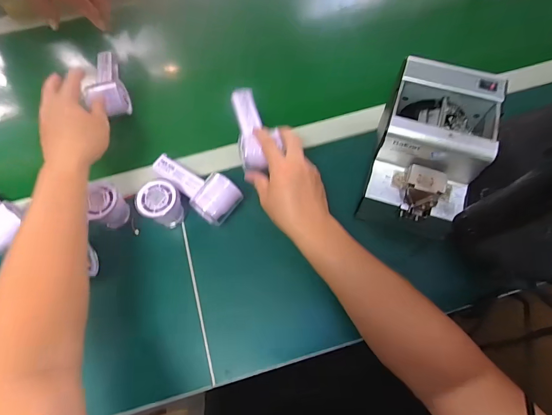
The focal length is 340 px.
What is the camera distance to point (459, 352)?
0.355 m

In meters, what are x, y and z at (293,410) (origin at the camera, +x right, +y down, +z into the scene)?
(0.028, 0.319, 0.534)

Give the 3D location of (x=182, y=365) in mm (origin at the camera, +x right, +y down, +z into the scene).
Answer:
(-133, 224, 481)

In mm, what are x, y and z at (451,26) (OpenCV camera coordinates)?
(512, -529, 992)

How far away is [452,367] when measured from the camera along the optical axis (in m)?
0.357

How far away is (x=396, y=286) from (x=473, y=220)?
0.124 metres

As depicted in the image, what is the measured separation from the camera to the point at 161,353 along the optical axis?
1.588ft

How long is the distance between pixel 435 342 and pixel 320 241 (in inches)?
6.57

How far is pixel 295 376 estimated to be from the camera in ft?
1.793

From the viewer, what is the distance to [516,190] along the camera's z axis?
272 millimetres

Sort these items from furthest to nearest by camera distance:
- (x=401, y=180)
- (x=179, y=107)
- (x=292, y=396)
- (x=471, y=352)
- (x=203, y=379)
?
(x=179, y=107) → (x=292, y=396) → (x=203, y=379) → (x=401, y=180) → (x=471, y=352)

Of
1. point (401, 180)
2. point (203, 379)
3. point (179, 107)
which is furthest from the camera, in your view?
point (179, 107)

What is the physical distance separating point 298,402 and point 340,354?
107 mm

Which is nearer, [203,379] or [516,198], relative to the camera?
[516,198]

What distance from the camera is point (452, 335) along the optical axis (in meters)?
0.366

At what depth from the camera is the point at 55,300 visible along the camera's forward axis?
340mm

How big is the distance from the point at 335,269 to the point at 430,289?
16.7 cm

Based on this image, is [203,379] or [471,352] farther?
[203,379]

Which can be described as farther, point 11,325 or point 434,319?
point 434,319

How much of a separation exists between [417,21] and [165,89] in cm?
85.7

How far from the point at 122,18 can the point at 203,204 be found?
578mm

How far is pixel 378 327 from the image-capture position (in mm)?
402

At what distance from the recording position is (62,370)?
0.319m
